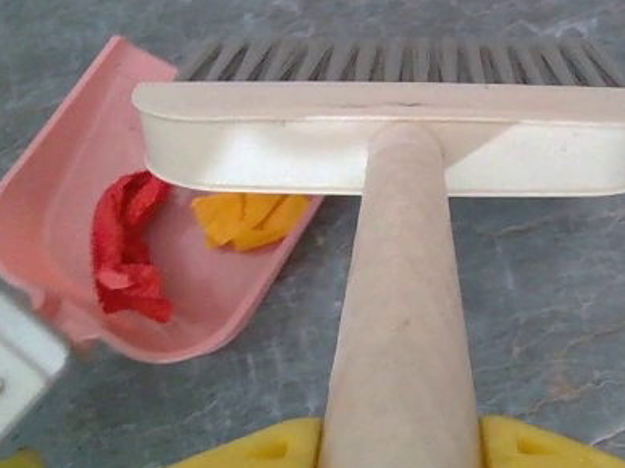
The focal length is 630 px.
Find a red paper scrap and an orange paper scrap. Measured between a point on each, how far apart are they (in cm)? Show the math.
Red paper scrap: pixel (130, 247), depth ≈ 28.9 cm
Orange paper scrap: pixel (246, 220), depth ≈ 28.5 cm
Offset in the image plane ≈ 5.6 cm
Depth offset = 28.9 - 28.5 = 0.4 cm
Total distance = √(offset in the image plane² + depth offset²) = √(5.6² + 0.4²) = 5.6 cm
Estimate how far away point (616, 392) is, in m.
0.265
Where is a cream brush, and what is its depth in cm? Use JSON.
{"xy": [399, 139], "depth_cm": 15.9}
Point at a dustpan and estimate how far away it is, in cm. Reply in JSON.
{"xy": [46, 210], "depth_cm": 31.6}
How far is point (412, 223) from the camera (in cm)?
12.5
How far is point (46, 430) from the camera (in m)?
0.301
